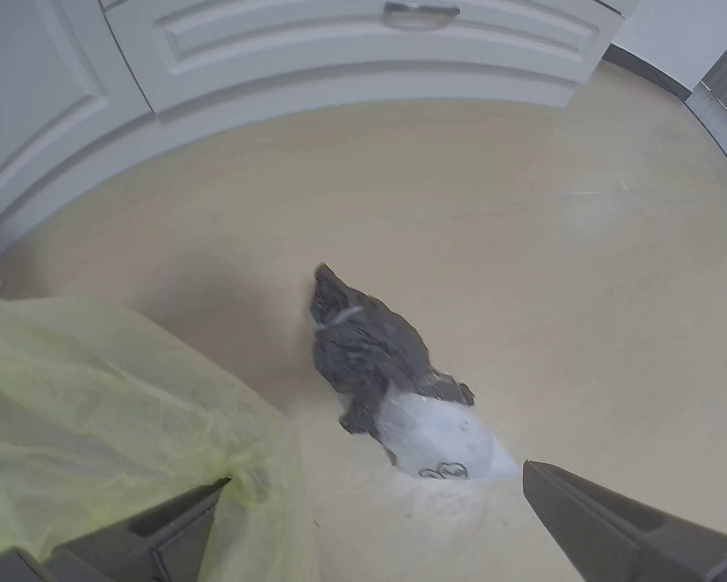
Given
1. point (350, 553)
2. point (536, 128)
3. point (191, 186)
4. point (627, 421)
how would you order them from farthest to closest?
point (536, 128) > point (191, 186) > point (627, 421) > point (350, 553)

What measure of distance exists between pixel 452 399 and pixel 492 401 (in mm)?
90

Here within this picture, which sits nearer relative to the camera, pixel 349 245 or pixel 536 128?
pixel 349 245

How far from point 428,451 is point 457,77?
1.852 feet

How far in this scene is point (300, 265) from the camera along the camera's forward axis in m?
0.32

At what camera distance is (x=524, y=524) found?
20.3 centimetres

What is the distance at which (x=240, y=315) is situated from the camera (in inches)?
11.65

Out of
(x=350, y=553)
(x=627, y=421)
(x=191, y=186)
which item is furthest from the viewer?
(x=191, y=186)

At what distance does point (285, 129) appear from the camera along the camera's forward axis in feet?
1.37

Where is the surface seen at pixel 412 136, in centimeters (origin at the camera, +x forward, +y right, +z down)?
(41.3, 7.3, -24.7)

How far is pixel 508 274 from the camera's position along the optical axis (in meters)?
0.32

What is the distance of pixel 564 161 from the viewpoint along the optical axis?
41.7 centimetres

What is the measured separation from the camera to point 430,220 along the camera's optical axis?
13.62 inches

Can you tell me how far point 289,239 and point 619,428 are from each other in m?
0.49

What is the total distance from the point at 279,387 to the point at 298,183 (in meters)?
0.26

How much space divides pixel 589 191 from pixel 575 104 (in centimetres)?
36.6

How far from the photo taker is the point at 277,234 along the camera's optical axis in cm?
33.6

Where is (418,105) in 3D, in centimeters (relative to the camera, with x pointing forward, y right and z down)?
(45.0, 9.1, -33.6)

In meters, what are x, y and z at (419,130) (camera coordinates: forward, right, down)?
(0.420, 0.086, -0.263)

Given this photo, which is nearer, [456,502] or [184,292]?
[456,502]

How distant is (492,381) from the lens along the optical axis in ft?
0.87

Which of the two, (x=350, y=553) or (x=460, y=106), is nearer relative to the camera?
(x=350, y=553)

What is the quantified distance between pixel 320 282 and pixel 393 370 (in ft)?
0.31
